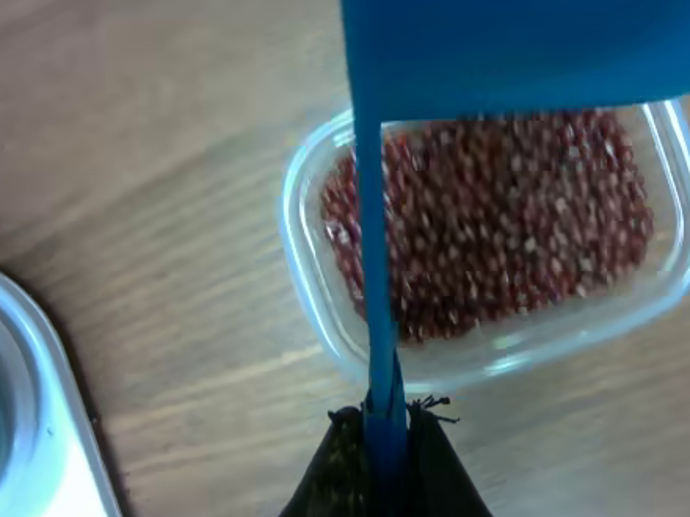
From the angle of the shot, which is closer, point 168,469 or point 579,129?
point 579,129

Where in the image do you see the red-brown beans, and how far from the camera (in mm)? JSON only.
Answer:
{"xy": [515, 220], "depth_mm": 209}

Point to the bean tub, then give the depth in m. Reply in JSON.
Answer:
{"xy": [689, 253], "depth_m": 0.180}

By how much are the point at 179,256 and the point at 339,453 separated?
0.23 m

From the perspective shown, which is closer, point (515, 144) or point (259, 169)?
point (515, 144)

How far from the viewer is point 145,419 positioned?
291 mm

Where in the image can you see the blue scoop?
(533, 33)

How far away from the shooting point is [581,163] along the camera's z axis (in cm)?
20.5

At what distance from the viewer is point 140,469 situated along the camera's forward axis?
0.29m

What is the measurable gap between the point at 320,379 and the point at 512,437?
107mm

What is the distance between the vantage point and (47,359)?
0.27 meters

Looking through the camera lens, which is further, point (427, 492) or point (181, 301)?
point (181, 301)

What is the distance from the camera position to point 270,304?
0.28 meters

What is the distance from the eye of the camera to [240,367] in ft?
0.92

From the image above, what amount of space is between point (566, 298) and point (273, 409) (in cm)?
16.4

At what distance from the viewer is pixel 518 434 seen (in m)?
0.26

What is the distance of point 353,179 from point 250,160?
0.08 meters

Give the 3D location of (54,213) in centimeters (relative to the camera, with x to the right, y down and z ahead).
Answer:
(-15.5, -2.4, 29.0)

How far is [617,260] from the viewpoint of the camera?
20.4cm

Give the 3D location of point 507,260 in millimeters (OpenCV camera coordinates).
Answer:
(70, 1, 212)
